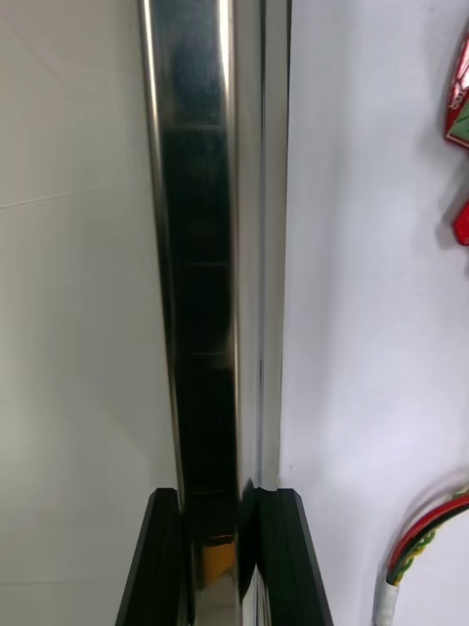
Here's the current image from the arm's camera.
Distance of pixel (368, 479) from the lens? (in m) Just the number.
0.115
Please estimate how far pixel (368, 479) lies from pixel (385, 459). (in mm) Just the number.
9
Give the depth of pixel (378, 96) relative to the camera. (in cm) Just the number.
7.8
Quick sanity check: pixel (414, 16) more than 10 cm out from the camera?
No
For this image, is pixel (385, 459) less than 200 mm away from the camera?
Yes
